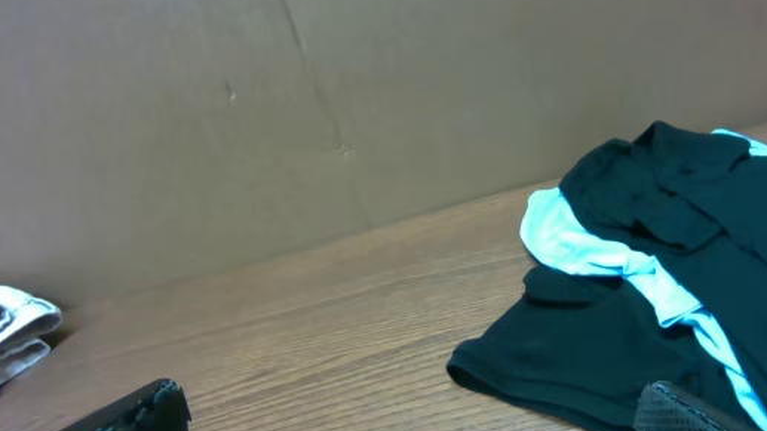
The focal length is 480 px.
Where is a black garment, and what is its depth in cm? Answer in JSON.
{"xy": [568, 357], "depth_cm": 33.0}
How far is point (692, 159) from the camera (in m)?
0.459
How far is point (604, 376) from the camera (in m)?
0.304
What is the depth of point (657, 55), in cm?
54.2
